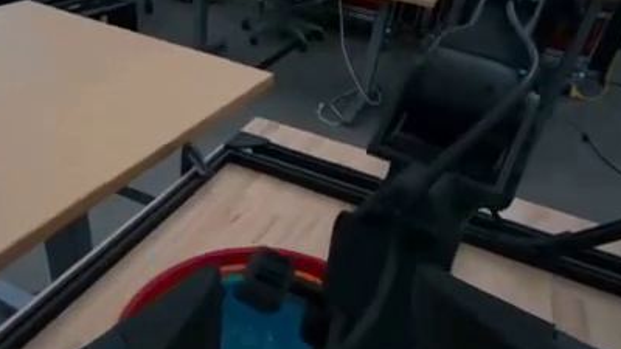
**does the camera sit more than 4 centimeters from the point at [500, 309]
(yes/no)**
Yes.

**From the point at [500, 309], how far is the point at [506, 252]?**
72.8 centimeters.

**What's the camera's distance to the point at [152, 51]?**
114.2 centimeters.

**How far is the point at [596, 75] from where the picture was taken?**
457.6 centimeters.

